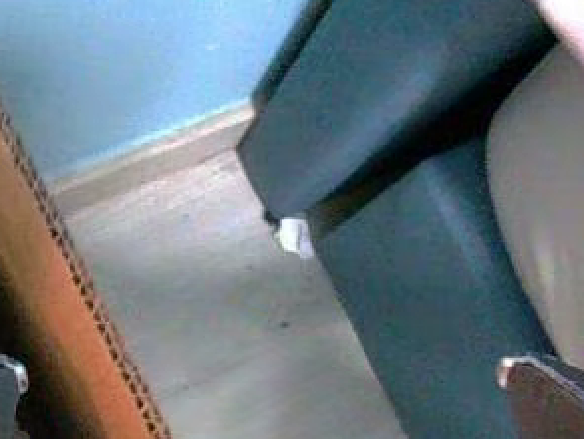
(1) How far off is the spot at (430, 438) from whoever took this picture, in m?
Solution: 0.672 metres from the camera.
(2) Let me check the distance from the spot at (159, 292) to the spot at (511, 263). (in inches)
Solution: My estimate is 12.1 inches.
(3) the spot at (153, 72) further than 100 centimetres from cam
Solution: no
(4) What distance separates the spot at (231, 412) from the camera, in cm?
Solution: It's about 67.5 centimetres away.
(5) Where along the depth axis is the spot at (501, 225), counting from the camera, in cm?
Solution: Somewhere near 52.9 centimetres.
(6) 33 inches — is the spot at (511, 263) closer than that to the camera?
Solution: yes
